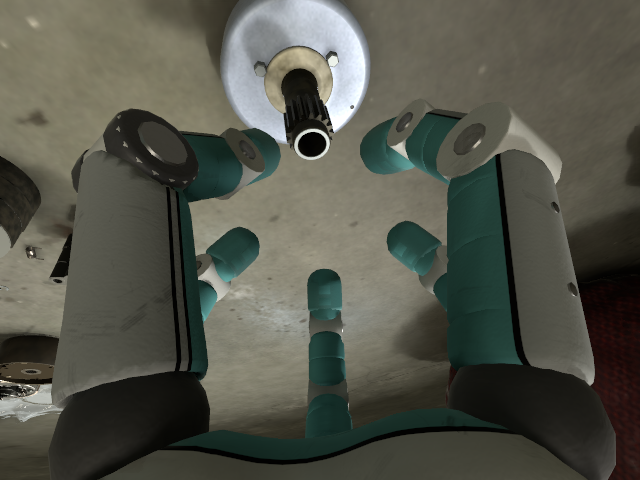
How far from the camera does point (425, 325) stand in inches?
28.94

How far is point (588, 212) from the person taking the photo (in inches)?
18.98

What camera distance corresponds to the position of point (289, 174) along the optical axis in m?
0.35

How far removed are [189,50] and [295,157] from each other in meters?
0.13

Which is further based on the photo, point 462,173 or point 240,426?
point 240,426

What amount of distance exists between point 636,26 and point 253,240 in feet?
1.26

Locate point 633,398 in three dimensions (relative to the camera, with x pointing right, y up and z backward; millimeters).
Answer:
(477, -241, -483)

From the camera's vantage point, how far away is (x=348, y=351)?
794 mm

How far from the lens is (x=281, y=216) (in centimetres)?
39.5

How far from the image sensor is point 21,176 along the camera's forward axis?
0.974ft

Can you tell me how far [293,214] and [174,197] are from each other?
33.7 centimetres

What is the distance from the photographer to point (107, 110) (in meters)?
0.27

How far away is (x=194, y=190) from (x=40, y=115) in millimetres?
293

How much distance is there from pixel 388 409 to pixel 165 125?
161.9cm

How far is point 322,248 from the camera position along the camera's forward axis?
0.46 meters

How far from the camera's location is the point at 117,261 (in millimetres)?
47

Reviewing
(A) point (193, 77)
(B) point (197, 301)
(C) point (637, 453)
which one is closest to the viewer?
(B) point (197, 301)

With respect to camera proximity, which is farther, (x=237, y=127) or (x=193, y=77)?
(x=237, y=127)

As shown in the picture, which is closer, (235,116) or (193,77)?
(193,77)

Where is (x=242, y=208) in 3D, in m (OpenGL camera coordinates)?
(-0.092, 0.037, -0.376)

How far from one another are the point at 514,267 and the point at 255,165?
0.243 feet

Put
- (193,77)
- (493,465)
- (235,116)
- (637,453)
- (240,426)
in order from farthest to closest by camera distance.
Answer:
(240,426) > (637,453) > (235,116) > (193,77) > (493,465)

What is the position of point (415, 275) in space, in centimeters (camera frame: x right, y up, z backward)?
(16.7, -6.2, -55.3)
